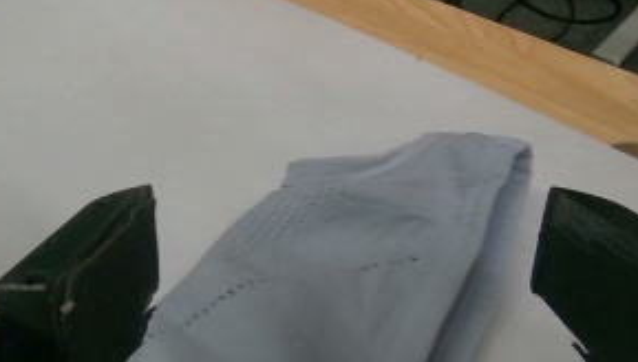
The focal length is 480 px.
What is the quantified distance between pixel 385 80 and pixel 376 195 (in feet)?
0.44

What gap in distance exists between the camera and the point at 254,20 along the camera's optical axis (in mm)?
385

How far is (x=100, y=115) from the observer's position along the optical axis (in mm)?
325

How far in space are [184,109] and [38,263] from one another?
27.3 centimetres

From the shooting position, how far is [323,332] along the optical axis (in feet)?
0.59

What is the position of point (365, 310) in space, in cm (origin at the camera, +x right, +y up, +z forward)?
(1.8, -5.1, 19.1)

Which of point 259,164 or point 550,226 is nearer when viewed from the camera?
point 550,226

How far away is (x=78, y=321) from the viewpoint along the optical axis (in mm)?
64

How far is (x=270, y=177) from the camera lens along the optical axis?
282mm

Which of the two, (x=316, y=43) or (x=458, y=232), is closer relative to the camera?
(x=458, y=232)

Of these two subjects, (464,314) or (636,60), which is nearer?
(464,314)

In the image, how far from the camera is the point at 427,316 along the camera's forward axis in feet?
0.62

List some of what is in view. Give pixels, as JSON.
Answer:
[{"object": "perforated fabric", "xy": [349, 296]}]

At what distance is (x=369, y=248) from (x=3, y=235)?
21.0cm

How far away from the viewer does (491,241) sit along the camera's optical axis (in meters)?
0.22

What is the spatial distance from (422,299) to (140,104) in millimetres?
236

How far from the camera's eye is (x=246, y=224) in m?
0.24

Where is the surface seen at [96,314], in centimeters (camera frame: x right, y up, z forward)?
(-3.3, -2.0, 6.8)
